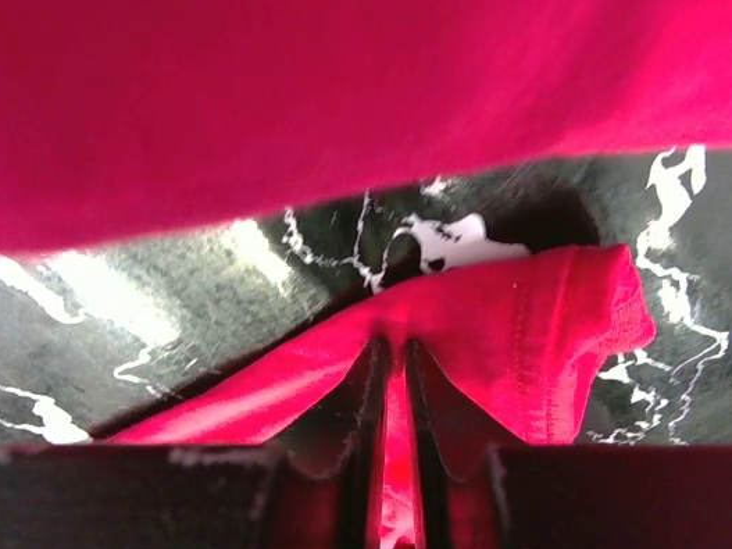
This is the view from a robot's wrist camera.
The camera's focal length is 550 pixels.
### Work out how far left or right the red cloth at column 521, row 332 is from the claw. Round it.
right by 3 cm

